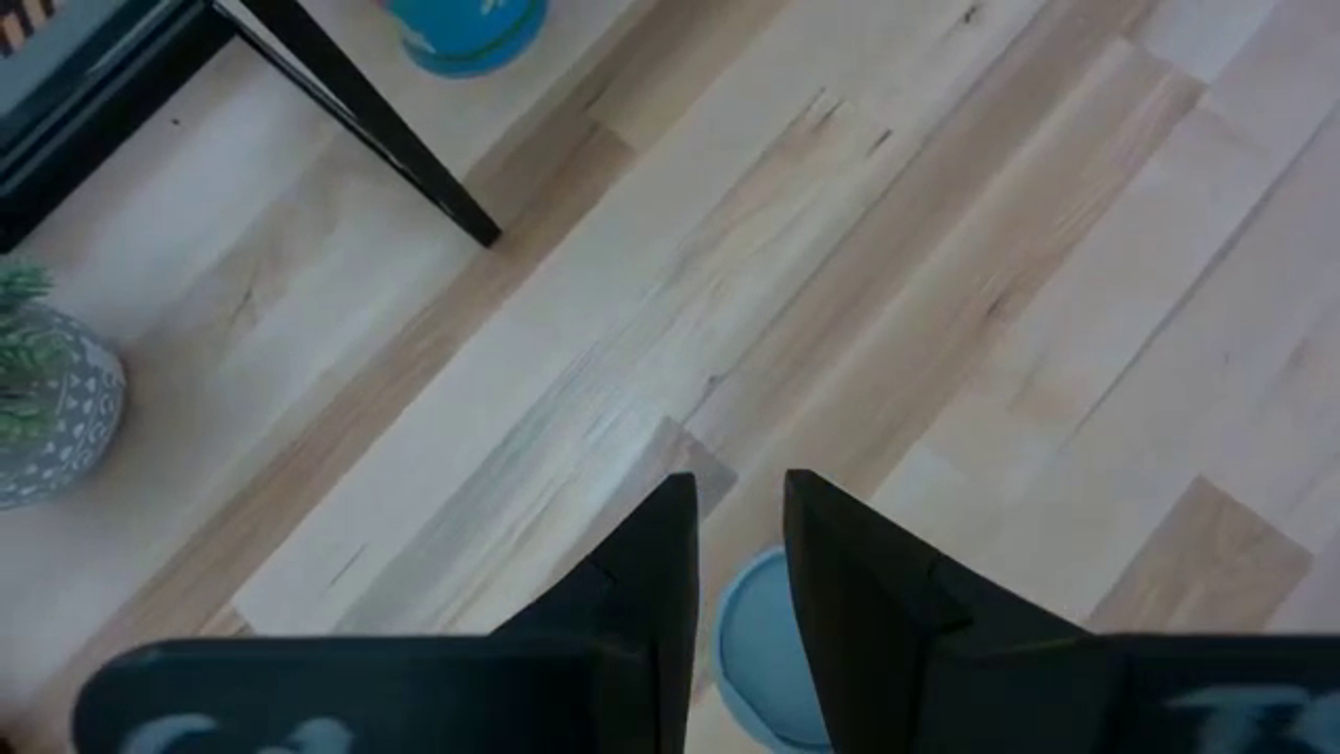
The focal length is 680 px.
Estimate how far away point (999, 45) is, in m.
0.311
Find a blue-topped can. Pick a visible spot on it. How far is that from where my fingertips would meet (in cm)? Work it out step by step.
Where the fingertips would meet: pixel (739, 502), depth ~ 11.0 cm
Blue-topped can: pixel (467, 34), depth ~ 26.4 cm
Forward = object depth - fingertip depth = 26.4 - 11.0 = 15.4 cm
Right of the fingertips ~ -9.2 cm
Down from the fingertips ~ -15.6 cm
Distance = sqrt(forward**2 + right**2 + down**2) = sqrt(15.4**2 + (-9.2)**2 + (-15.6)**2) = 23.8 cm
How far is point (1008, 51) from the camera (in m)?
0.309
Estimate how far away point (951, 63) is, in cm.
31.1
